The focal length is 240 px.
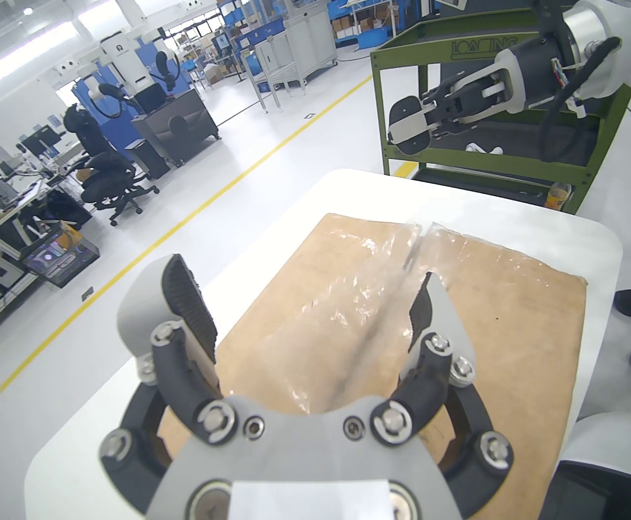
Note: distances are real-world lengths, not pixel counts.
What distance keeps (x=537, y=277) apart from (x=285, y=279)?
215mm

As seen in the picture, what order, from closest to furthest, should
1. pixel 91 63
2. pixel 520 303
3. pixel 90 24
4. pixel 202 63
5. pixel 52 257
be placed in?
pixel 520 303, pixel 52 257, pixel 91 63, pixel 90 24, pixel 202 63

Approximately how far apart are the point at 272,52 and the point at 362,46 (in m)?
1.861

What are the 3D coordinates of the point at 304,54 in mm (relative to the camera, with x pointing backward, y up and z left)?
(-3558, 3278, 36)

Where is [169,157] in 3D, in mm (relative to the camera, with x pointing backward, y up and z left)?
(-3114, 1425, 1869)

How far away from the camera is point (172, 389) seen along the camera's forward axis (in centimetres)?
6.3

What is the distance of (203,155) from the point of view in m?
3.194

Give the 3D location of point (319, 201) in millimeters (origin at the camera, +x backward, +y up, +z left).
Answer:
(-587, 151, -30)

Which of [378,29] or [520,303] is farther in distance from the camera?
[378,29]

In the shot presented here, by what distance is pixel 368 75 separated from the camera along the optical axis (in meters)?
3.206

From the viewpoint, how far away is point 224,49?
5.696 meters

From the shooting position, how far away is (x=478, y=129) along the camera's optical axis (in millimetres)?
896

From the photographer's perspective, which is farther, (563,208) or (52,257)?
(52,257)

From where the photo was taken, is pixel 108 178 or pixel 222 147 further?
pixel 222 147

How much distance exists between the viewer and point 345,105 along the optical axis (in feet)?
9.094

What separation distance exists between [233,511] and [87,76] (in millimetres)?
4054

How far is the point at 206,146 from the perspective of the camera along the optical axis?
340.8 cm

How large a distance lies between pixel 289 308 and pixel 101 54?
408.8 cm

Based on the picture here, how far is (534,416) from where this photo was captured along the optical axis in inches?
4.94

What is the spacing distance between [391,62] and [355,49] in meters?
5.061

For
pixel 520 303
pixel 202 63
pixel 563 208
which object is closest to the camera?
pixel 520 303

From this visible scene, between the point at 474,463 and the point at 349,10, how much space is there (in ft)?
19.746

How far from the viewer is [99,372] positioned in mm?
1290
